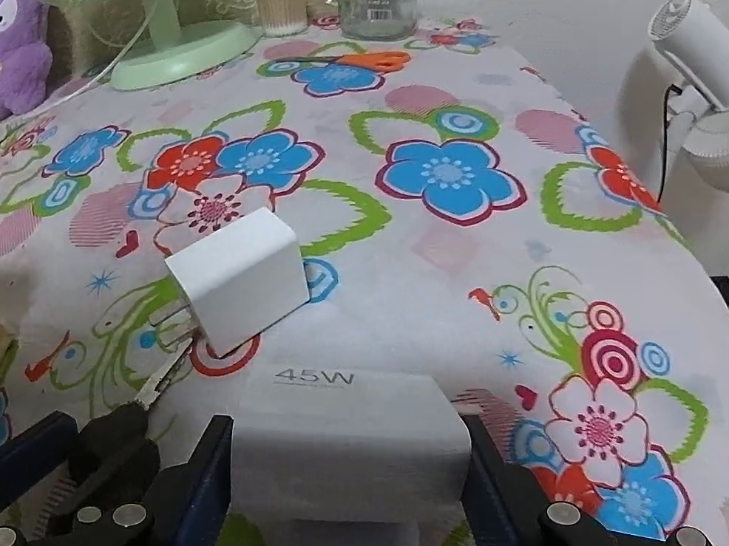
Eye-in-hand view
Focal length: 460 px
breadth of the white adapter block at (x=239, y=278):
4 centimetres
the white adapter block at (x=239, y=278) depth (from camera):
16 centimetres
